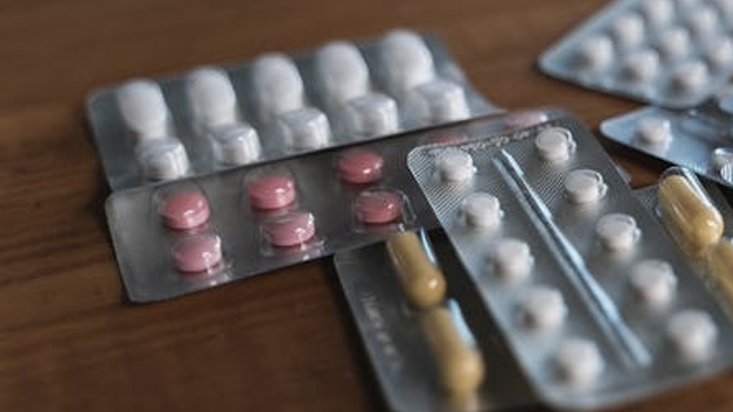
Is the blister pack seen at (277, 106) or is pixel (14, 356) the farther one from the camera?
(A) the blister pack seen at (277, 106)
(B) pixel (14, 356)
A
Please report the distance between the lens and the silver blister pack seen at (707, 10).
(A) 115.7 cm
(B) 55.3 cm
B
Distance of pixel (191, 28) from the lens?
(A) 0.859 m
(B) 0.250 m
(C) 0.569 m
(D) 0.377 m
C
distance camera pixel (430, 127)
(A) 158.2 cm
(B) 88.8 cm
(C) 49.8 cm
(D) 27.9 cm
C
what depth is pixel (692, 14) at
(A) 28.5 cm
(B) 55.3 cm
B
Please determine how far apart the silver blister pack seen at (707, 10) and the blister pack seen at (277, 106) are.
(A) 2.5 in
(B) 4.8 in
B
